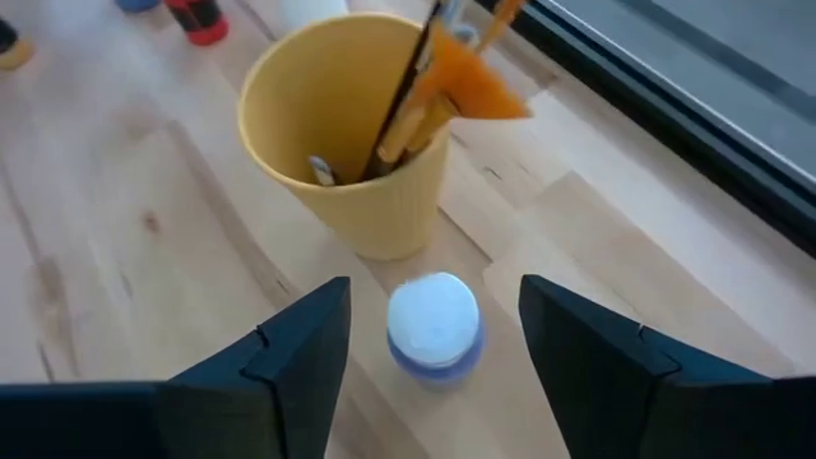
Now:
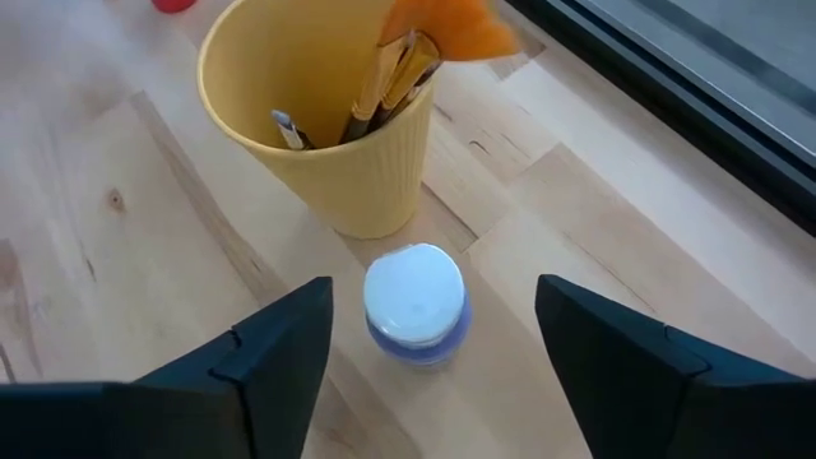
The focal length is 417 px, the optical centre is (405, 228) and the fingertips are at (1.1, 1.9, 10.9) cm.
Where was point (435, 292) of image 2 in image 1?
[452, 317]
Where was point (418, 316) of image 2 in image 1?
[437, 338]
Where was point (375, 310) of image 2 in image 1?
[397, 333]
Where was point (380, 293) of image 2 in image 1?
[402, 318]
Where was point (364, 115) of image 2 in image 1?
[389, 158]
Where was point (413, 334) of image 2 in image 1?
[431, 356]
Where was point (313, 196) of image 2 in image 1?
[338, 224]
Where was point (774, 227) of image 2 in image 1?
[776, 249]
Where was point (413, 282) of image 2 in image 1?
[433, 308]
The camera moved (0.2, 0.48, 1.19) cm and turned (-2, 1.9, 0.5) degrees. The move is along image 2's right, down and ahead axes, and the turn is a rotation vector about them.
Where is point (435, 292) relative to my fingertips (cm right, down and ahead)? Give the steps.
Same point in image 1: (452, 317)
Lens distortion: small
Corrected for the turn = (452, 317) rotated by (2, -1.9, -0.5) degrees = (438, 301)
Shift in y = 301 - 292 = 9 px, too small to triangulate
Depth by eye ≈ 10.9 cm
Right of the camera = (x - centre x) × depth / focal length = (435 - 405) × 10.9 / 417 = 0.8 cm
Down from the camera = (y - centre y) × depth / focal length = (292 - 228) × 10.9 / 417 = 1.7 cm
From the fingertips = (right, down, depth) - fingertips = (0.8, 1.7, 10.9) - (1.1, 1.9, 10.9) = (-0.3, -0.2, 0.0) cm
Between the fingers? yes
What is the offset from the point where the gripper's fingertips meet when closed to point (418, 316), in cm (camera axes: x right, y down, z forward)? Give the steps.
Same point in image 1: (437, 338)
Lens distortion: small
Corrected for the turn = (437, 338) rotated by (2, -1.9, -0.5) degrees = (424, 322)
Shift in x = 424 - 418 = 6 px, too small to triangulate
Depth by eye ≈ 10.7 cm
Right of the camera = (x - centre x) × depth / focal length = (418 - 405) × 10.7 / 417 = 0.3 cm
Down from the camera = (y - centre y) × depth / focal length = (316 - 228) × 10.7 / 417 = 2.3 cm
From the fingertips = (right, down, depth) - fingertips = (0.3, 2.3, 10.7) - (1.1, 1.9, 10.9) = (-0.8, 0.4, -0.2) cm
Between the fingers? yes
